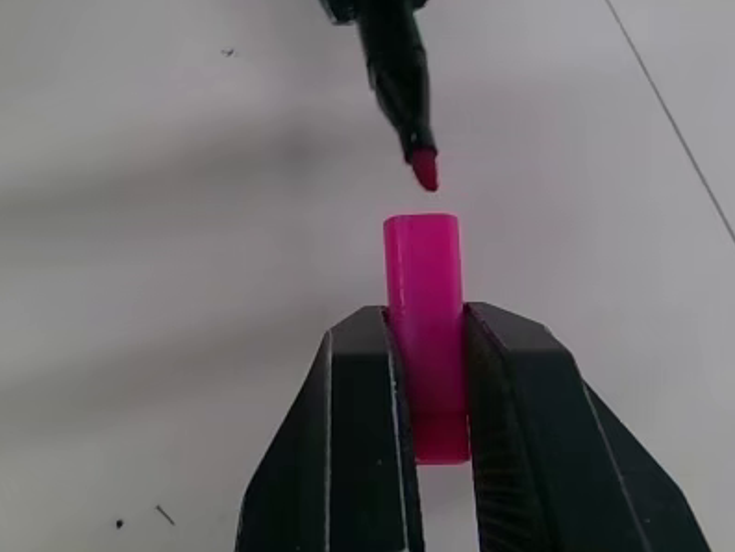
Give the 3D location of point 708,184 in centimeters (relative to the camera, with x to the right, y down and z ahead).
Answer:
(10.6, -2.9, 23.5)

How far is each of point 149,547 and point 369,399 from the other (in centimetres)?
9.9

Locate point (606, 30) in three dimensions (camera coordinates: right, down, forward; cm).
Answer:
(7.7, -7.9, 24.0)

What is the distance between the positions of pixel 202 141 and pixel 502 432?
0.439 ft

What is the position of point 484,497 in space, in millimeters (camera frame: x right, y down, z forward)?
(13, 24, 80)

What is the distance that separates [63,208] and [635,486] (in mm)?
146

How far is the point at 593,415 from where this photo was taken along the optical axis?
0.071 meters

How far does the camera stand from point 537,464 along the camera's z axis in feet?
0.216

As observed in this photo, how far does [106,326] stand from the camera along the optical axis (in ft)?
0.534

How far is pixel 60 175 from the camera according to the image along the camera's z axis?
17.3cm

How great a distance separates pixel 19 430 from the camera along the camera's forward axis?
0.148 m

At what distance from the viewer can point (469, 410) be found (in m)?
0.091

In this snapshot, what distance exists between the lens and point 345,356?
0.257ft

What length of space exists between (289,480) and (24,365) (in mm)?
111

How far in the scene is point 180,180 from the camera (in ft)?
0.594

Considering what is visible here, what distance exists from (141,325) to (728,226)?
179 mm

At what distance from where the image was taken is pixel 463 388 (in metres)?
0.094
